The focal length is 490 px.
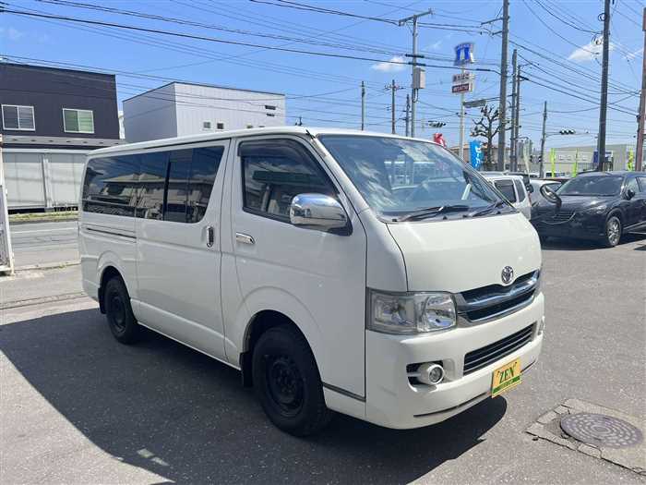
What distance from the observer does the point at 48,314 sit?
22.1 feet

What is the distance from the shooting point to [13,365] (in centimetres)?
491

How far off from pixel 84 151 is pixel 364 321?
2758 centimetres

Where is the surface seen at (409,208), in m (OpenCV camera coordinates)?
(0.55, -0.22, 3.13)

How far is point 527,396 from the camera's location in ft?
13.0

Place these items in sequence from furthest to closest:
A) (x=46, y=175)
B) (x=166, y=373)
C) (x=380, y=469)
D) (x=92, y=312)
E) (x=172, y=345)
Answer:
(x=46, y=175), (x=92, y=312), (x=172, y=345), (x=166, y=373), (x=380, y=469)

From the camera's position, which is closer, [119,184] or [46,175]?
[119,184]

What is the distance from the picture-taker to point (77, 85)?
31.0 metres

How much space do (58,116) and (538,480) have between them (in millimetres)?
34512

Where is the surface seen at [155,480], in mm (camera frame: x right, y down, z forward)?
(-1001, 1423, 2941)

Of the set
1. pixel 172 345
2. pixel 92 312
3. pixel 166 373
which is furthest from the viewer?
pixel 92 312

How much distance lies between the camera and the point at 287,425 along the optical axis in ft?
11.1

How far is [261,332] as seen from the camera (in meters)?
3.61

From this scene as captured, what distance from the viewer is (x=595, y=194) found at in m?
12.1

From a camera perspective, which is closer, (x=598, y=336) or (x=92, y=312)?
(x=598, y=336)

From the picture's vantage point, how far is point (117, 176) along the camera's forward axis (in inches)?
208

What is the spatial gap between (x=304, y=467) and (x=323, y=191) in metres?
1.72

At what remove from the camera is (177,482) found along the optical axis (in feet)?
9.58

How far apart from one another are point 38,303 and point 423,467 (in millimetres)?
6566

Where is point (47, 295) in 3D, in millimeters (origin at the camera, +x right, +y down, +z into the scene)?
(-4381, 837, 7828)

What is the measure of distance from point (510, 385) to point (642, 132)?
96.3ft

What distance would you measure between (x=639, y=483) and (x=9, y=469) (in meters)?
3.79
